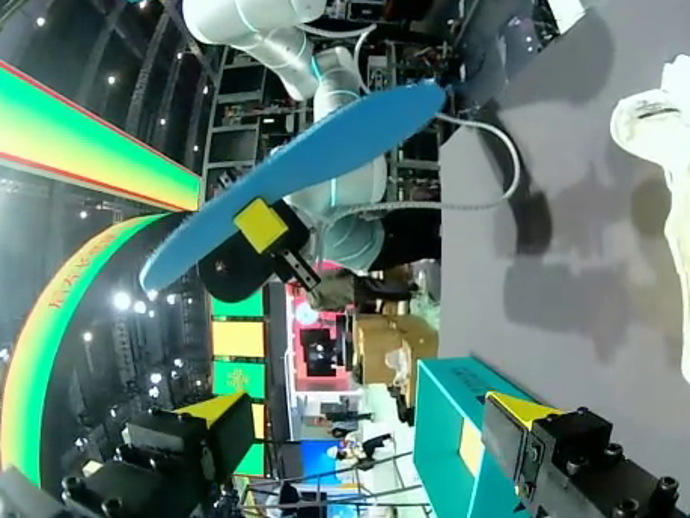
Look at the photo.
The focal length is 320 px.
Compare the spot at pixel x=520, y=223 with the spot at pixel x=353, y=419: which one is closer to the camera?
Answer: the spot at pixel x=520, y=223
Compare the spot at pixel x=127, y=411 with the spot at pixel x=181, y=306: which one is closer to the camera?
Answer: the spot at pixel x=127, y=411
Compare the spot at pixel x=553, y=155 with the spot at pixel x=472, y=469: which one is closer to the camera?
Answer: the spot at pixel x=553, y=155
